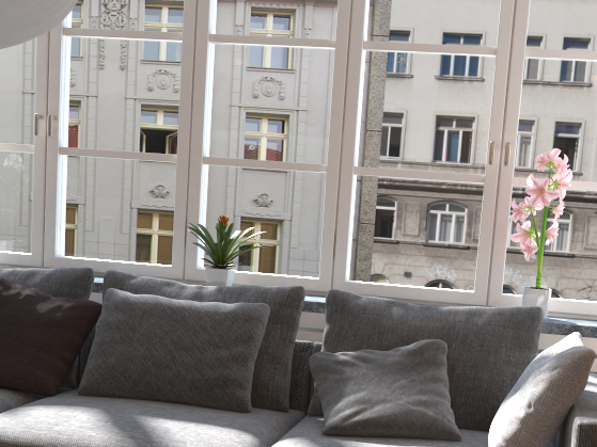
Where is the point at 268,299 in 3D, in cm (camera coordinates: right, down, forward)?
(-12, 29, 366)

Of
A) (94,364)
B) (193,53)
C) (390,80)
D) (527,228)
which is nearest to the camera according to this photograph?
(94,364)

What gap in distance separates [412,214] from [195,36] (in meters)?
55.3

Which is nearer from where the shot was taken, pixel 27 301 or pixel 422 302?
pixel 27 301

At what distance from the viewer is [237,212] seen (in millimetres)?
61531

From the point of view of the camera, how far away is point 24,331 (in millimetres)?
3614

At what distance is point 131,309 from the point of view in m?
3.59

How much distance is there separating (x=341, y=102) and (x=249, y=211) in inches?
2253

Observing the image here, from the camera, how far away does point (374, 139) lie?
5913cm

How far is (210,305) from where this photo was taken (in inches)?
141

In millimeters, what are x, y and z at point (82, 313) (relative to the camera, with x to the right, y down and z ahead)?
(-825, 346, 3663)

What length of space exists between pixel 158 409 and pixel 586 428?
152 cm

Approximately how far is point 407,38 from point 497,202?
187 ft

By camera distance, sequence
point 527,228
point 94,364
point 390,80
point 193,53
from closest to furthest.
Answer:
point 94,364 → point 527,228 → point 193,53 → point 390,80

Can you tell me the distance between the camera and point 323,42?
423cm

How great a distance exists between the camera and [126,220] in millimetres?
63202

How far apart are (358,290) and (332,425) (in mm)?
1177

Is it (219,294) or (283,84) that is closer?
(219,294)

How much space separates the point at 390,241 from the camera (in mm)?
59491

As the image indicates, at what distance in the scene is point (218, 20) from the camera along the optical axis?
62.0 meters

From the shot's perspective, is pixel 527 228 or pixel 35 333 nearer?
pixel 35 333

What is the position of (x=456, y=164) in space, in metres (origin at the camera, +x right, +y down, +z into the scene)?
(9.68, -3.57, 58.35)

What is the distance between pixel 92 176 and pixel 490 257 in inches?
2421
